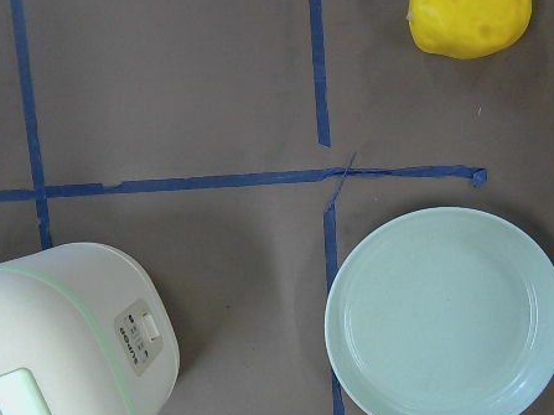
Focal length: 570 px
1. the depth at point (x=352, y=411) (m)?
The distance between the camera and point (x=352, y=411) comes out to 0.500 m.
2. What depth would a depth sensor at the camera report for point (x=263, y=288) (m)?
The estimated depth of point (x=263, y=288) from the camera is 0.498 m.
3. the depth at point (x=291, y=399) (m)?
From the lens, point (x=291, y=399) is about 0.506 m away.
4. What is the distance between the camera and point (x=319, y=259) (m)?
The estimated depth of point (x=319, y=259) from the camera is 0.490 m.
